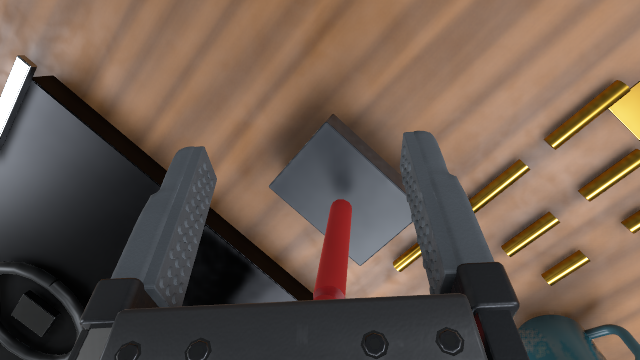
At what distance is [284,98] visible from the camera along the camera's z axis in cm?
41.5

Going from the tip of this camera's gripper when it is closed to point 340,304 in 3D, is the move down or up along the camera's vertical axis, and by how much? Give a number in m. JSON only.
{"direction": "down", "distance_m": 0.032}

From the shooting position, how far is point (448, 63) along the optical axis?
14.60 inches

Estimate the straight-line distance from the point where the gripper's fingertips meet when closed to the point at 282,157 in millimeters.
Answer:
313

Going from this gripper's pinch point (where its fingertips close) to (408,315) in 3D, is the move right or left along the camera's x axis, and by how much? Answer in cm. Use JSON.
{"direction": "right", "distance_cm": 2.2}

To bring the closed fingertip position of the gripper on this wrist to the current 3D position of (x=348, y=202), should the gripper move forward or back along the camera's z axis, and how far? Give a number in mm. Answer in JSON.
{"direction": "forward", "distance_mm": 225}

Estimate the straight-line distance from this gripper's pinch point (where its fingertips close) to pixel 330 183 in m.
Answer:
0.252

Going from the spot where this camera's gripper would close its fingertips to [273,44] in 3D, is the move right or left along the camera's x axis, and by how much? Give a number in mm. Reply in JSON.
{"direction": "left", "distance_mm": 46}

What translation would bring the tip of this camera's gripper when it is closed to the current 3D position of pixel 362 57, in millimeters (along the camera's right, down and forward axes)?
(51, -123, 254)

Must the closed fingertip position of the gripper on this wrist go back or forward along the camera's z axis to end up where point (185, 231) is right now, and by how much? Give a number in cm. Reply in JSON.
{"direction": "back", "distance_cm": 2.4}

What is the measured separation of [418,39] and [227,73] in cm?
21.6

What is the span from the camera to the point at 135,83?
0.442 meters

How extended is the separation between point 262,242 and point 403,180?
0.389m

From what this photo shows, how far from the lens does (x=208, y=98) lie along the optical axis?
1.415 feet

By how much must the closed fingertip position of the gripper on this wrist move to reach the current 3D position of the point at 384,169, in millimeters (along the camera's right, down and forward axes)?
(74, -3, 251)

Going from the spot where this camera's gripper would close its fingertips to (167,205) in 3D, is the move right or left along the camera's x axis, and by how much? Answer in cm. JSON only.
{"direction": "left", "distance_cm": 3.9}

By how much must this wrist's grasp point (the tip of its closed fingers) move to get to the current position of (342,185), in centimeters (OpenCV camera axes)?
(2.9, 1.4, 24.9)

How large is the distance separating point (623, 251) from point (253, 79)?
0.465 m

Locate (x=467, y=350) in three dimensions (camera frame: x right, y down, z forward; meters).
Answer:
(0.025, 0.029, 0.061)

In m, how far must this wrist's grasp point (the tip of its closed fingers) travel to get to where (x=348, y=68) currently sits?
0.286
